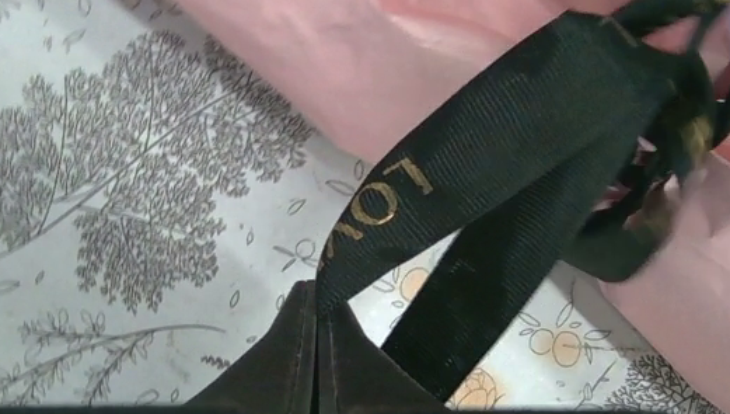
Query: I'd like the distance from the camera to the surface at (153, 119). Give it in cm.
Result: Approximately 20.6 cm.
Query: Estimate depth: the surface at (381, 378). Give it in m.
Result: Roughly 0.088 m.
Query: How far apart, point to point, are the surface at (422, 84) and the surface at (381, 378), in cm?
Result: The distance is about 10.4 cm.
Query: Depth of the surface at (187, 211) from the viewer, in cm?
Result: About 20.5 cm from the camera.
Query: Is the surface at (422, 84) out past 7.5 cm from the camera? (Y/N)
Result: Y.
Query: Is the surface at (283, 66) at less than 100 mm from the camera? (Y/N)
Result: N.
